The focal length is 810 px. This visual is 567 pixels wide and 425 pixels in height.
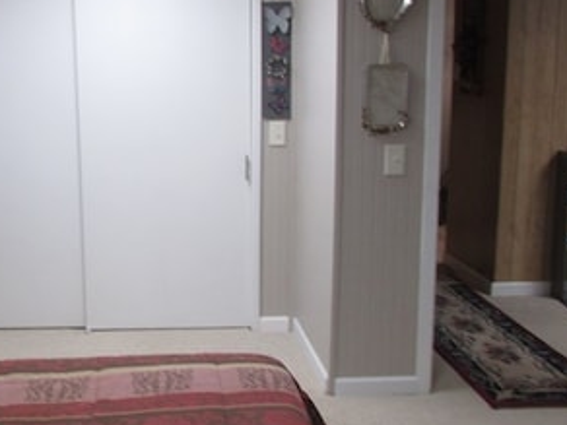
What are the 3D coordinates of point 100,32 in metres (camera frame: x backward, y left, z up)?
(-4.40, 1.01, 1.00)

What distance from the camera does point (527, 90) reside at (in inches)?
212

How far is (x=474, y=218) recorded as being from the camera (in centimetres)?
589

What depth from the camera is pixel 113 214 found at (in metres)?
4.57

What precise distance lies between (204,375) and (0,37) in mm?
2632

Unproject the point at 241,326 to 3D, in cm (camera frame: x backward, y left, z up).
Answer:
(-481, 25, -68)

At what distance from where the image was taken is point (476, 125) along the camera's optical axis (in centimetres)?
585

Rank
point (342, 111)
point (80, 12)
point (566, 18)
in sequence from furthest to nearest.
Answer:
point (566, 18)
point (80, 12)
point (342, 111)

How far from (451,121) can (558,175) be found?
1.12 meters

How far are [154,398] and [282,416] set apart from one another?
0.39m

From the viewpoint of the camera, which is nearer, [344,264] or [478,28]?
[344,264]

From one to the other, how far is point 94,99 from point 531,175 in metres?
2.85

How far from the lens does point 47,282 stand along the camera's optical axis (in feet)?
15.2

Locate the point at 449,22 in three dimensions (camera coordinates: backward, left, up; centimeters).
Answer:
(-688, -132, 154)

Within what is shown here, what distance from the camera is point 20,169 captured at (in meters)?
4.47

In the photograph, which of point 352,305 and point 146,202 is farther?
point 146,202

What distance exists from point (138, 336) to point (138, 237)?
575 mm

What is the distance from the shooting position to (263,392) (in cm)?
254

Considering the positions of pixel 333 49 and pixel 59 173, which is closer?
pixel 333 49

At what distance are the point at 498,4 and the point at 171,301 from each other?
111 inches

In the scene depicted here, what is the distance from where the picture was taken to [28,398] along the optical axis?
7.95 feet

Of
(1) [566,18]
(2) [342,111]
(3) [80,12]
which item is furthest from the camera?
(1) [566,18]

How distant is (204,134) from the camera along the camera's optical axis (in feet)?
15.0
